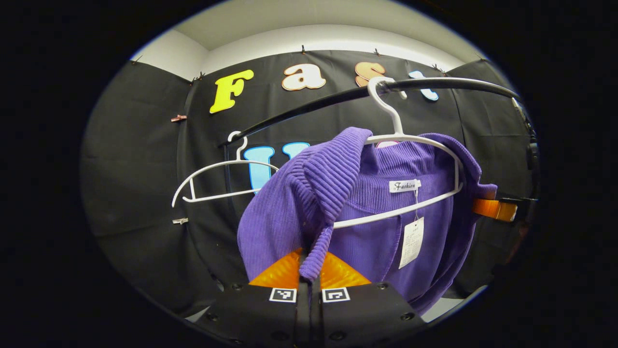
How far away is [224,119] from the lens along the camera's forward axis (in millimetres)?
704

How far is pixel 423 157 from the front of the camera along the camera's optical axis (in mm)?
173

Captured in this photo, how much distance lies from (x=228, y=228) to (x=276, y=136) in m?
0.65

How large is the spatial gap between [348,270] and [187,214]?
1.02 metres

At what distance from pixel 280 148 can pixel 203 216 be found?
675mm

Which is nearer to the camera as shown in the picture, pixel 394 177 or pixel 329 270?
pixel 329 270

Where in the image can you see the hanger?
[399, 137]

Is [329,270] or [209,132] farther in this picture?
[209,132]

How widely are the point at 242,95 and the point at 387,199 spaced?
2.903ft

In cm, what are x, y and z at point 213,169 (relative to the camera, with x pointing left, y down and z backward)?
(52.5, -4.3, -73.2)

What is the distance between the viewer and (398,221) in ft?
0.55

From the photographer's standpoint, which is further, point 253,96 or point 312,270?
point 253,96

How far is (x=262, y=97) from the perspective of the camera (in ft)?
2.27

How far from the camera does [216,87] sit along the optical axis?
27.20 inches

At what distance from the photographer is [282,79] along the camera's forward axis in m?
0.68

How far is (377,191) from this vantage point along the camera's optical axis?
0.17 meters

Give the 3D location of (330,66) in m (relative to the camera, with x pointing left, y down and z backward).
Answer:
(-0.121, -0.722, -0.668)

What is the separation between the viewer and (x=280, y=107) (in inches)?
27.26
